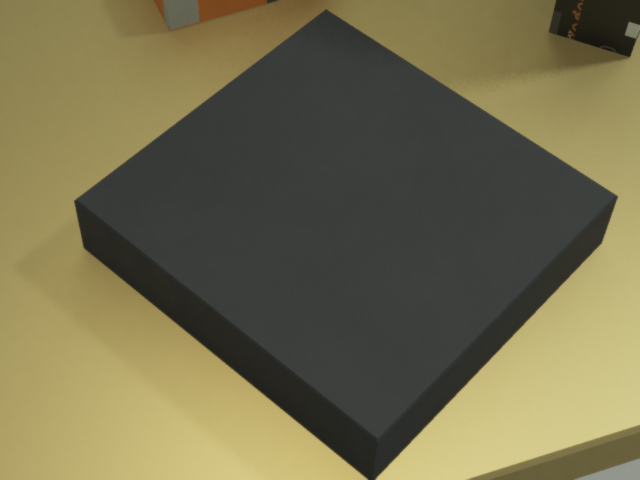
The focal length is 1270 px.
[INFO] camera range to the point at 486,118: 20.7 inches
[INFO] z offset the point at 310,17 from the box at 346,235: 4.6 inches
[INFO] depth at the point at 77,86: 22.6 inches
[INFO] the point at 37,137 depth estimate: 21.9 inches
[INFO] the box at 346,235 to the point at 392,475 straight line: 3.6 inches
[INFO] viewer distance to the point at 246,157: 20.1 inches
